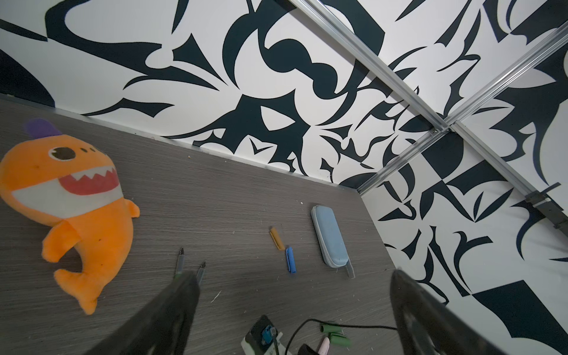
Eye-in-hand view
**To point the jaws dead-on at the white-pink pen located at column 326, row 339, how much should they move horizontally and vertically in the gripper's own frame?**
7.9 cm to the right, 40.6 cm down

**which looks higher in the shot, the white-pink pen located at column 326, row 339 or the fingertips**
The fingertips

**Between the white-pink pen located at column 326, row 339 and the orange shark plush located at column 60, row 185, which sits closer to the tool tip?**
The orange shark plush

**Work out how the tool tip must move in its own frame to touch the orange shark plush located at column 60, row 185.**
29.2 cm to the left, 4.2 cm down, 15.8 cm forward

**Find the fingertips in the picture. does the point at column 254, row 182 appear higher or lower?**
Higher

